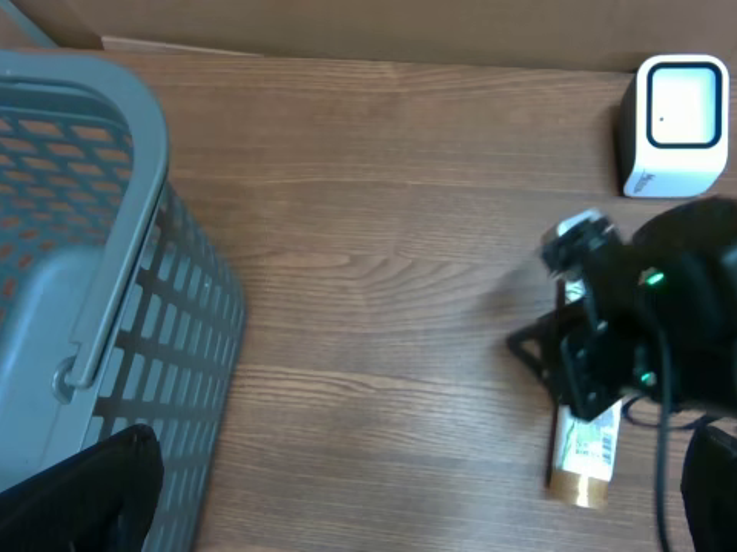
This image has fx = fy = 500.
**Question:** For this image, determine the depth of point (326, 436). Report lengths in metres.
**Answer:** about 0.483 metres

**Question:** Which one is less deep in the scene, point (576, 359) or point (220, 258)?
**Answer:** point (576, 359)

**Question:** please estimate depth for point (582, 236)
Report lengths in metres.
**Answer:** about 0.324 metres

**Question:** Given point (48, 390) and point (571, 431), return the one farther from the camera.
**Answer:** point (48, 390)

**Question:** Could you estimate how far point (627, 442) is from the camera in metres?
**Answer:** about 0.444 metres

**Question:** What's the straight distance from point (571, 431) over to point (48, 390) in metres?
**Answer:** about 0.509 metres

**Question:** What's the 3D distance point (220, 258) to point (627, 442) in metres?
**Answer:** about 0.403 metres

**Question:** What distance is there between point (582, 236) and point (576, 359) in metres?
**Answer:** about 0.082 metres

